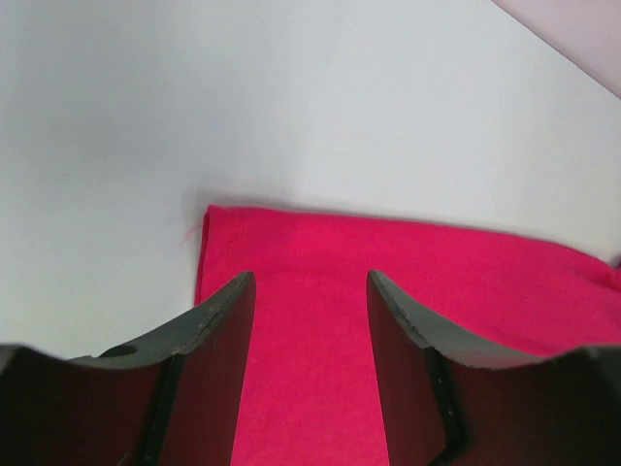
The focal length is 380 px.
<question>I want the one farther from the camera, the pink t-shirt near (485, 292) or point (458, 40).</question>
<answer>the pink t-shirt near (485, 292)</answer>
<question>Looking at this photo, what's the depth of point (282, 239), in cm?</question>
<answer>22.6 cm</answer>
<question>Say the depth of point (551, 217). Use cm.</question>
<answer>32.5 cm</answer>
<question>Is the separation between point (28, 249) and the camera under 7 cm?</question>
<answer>nope</answer>
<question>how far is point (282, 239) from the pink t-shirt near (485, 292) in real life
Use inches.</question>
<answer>7.0 in</answer>
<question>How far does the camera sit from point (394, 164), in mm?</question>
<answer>252 mm</answer>
